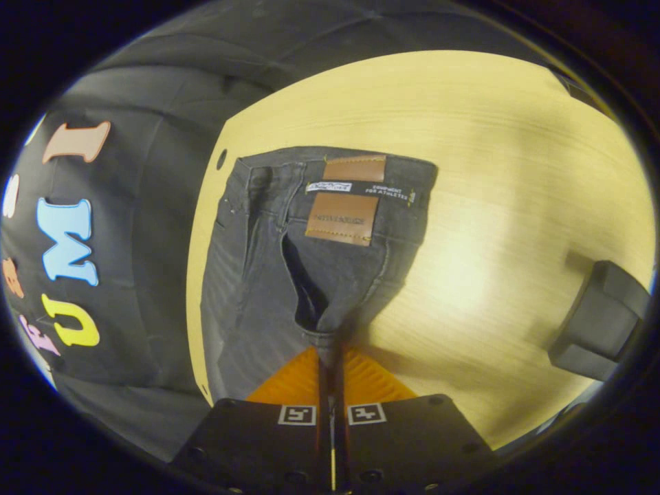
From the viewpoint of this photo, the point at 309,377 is 0.094 metres away.
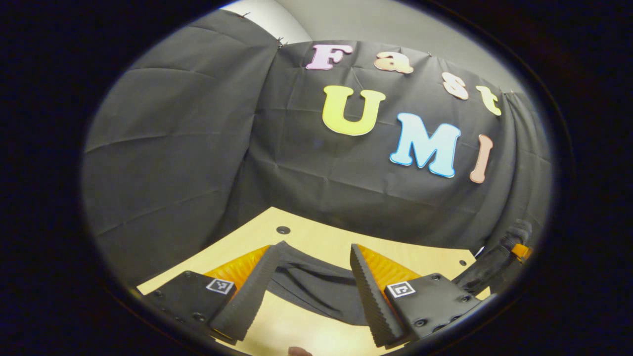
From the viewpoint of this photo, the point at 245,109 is 1.048 metres away.
